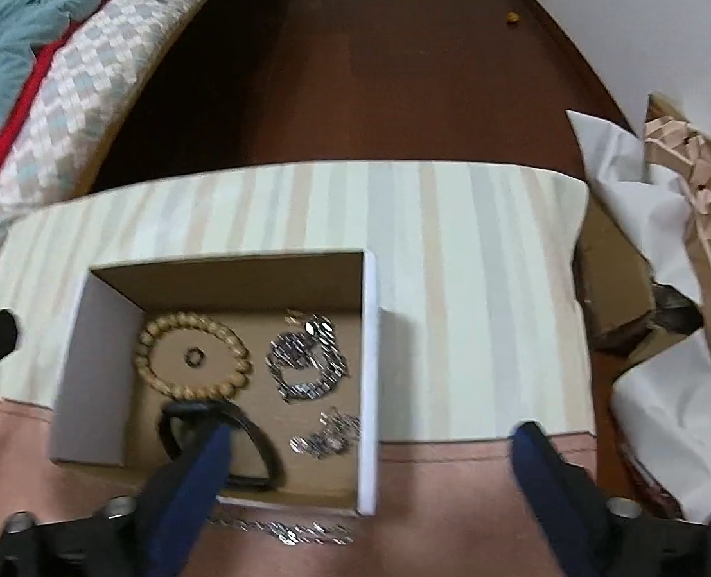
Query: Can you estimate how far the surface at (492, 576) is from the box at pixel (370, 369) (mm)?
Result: 145 mm
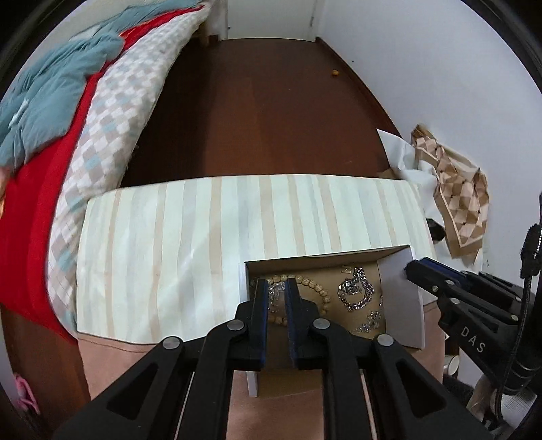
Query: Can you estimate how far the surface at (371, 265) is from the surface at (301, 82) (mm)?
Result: 1267 mm
